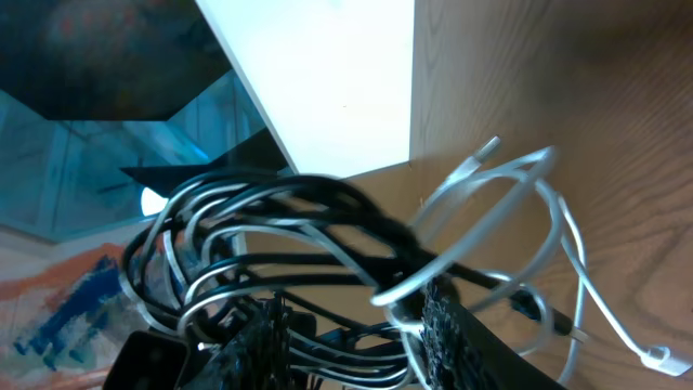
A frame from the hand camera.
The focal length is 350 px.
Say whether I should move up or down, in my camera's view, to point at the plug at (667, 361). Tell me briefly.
Down, in its own frame.

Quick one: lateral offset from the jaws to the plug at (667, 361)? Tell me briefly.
9.3 inches right to line up with the plug at (667, 361).

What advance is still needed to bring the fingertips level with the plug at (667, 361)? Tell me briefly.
Close to 4.4 inches.

